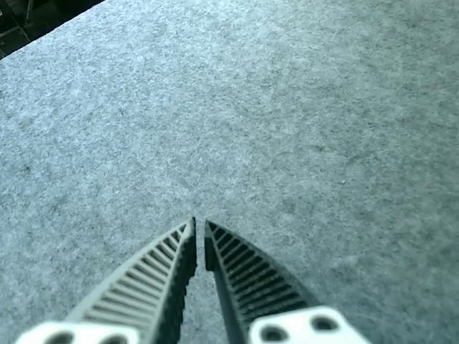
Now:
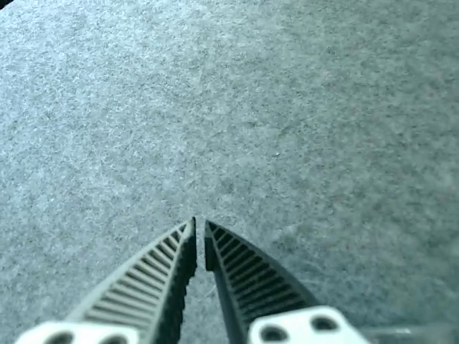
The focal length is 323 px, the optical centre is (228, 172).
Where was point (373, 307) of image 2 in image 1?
out of view
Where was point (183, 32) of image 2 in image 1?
[259, 51]
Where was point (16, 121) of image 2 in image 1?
[91, 113]
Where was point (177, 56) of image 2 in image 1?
[250, 72]
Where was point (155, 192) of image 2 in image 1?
[216, 200]
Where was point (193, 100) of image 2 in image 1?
[262, 117]
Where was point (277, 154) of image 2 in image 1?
[343, 182]
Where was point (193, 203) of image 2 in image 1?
[253, 217]
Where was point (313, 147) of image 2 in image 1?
[381, 181]
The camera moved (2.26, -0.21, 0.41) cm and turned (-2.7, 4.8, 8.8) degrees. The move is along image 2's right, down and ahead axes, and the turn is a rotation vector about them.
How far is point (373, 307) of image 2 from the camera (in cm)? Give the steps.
Same point in image 1: out of view, so can't triangulate
Depth by eye: about 15.2 cm
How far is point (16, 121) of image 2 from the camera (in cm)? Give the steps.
Same point in image 1: (91, 113)
Lens distortion: small
Without the rotation = (91, 113) rotated by (2.7, -4.8, -8.8) degrees = (47, 119)
Parallax in x = 47 - 16 = 31 px
Pixels from centre = 47 - 228 = -181 px
Depth = (focal length * move right - pixels from centre * move ahead) / parallax = (323 * 2.26 - (-181) * 0.41) / 31 = (729.98 - (-74.21)) / 31 = 804.19 / 31 = 25.9 cm
